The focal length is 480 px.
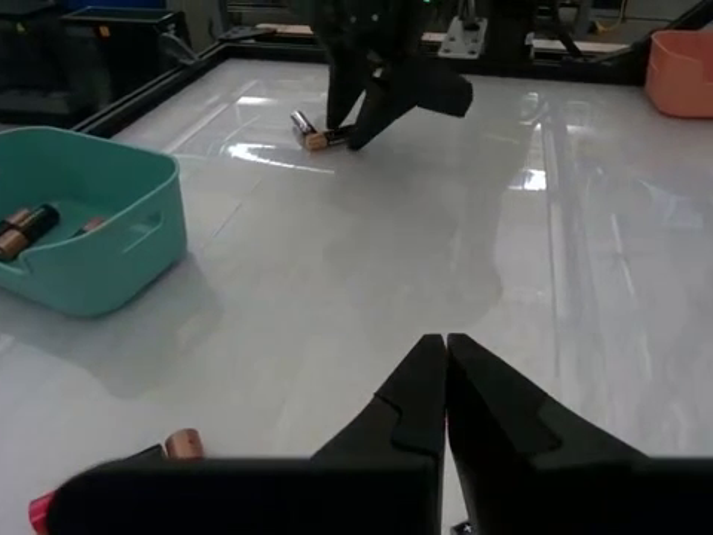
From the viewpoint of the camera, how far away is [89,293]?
0.900ft

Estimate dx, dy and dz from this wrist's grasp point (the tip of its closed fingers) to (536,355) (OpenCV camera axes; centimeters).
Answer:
(7.8, 2.8, 14.5)

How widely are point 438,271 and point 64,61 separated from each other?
271.5 cm

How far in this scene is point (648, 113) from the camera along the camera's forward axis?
0.483 metres

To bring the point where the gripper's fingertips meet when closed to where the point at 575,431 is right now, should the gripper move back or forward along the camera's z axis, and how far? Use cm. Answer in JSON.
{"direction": "back", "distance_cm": 4.8}

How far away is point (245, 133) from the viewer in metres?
0.478

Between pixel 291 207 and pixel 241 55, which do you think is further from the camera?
pixel 241 55

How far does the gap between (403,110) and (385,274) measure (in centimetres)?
15.5

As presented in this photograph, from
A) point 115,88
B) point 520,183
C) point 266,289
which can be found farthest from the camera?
point 115,88

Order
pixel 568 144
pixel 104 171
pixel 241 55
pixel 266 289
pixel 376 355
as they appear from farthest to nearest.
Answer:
pixel 241 55 → pixel 568 144 → pixel 104 171 → pixel 266 289 → pixel 376 355

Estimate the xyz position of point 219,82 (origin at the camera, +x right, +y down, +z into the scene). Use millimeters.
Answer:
(-163, -220, 589)

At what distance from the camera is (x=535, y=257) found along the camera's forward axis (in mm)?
315

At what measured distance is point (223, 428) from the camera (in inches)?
9.12

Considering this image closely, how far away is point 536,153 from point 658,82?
176 millimetres

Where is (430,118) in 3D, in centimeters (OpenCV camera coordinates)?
(7.6, -15.4, 49.2)

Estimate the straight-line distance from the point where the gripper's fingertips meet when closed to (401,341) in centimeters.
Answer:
16.0

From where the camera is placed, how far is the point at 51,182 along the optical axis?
367 millimetres

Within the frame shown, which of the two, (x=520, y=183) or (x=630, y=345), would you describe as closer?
(x=630, y=345)

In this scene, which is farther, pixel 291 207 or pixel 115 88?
pixel 115 88

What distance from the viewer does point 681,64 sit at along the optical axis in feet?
1.440

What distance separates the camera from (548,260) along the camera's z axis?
0.312 m

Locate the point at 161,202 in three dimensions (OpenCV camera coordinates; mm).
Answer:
(-113, -38, 291)

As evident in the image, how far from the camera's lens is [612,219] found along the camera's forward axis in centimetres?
34.3

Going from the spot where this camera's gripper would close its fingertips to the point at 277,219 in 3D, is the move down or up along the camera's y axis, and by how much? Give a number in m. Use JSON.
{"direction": "up", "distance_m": 0.056}

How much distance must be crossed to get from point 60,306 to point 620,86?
590mm

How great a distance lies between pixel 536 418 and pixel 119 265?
27.2 cm

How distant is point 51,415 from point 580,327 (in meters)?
0.279
